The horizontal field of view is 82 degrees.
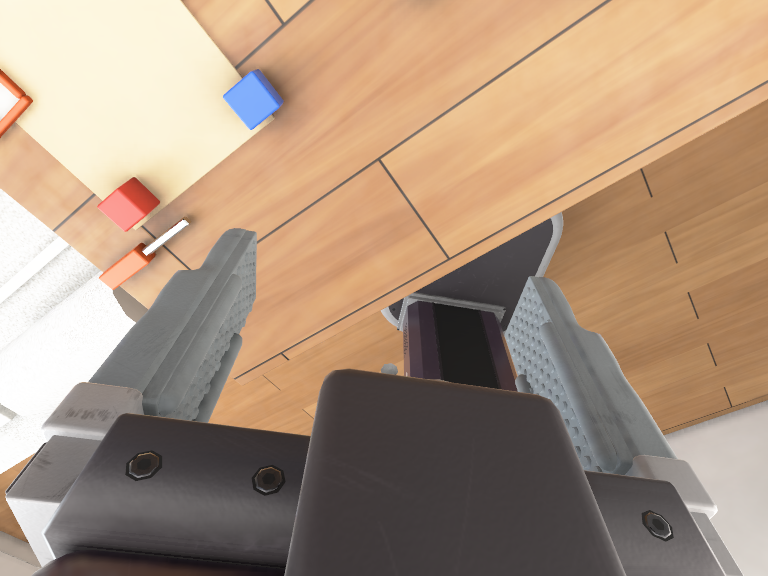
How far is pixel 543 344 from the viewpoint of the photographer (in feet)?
0.44

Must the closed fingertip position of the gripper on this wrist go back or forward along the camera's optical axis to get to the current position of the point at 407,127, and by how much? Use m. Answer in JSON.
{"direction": "forward", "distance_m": 0.202}

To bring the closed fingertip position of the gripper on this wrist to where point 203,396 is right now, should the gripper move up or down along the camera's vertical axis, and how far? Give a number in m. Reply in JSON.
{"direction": "down", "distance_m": 0.028}

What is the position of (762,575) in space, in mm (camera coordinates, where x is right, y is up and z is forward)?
(1162, -882, 1346)

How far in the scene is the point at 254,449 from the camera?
6.8 cm

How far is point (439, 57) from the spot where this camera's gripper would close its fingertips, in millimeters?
249

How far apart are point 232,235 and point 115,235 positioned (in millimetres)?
354

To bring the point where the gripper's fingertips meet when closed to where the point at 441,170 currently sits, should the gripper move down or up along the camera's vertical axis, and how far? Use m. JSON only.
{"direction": "up", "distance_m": 0.101}

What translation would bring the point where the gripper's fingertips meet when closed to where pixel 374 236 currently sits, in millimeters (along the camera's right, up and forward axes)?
(-11, 49, 259)

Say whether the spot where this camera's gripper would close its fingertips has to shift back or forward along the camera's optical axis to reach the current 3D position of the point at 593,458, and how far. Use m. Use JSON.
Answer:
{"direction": "back", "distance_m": 0.057}

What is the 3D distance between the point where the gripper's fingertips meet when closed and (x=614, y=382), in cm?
7.7

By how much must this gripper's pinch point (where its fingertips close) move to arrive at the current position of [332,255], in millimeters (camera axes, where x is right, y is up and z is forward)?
(-52, 31, 272)

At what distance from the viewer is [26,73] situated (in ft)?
1.12

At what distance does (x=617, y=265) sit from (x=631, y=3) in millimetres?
1183

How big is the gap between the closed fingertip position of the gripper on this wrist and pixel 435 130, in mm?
244

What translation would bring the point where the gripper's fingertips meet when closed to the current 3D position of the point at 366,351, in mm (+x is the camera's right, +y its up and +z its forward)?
(-65, -228, 1415)

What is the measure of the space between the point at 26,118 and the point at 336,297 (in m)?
0.30

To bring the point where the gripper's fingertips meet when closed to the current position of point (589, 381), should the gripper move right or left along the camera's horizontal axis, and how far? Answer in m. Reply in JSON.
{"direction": "right", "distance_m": 0.050}

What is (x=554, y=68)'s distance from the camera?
0.33 m

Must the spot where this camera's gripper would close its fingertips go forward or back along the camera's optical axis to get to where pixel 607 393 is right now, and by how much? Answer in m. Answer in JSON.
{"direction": "back", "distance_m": 0.051}
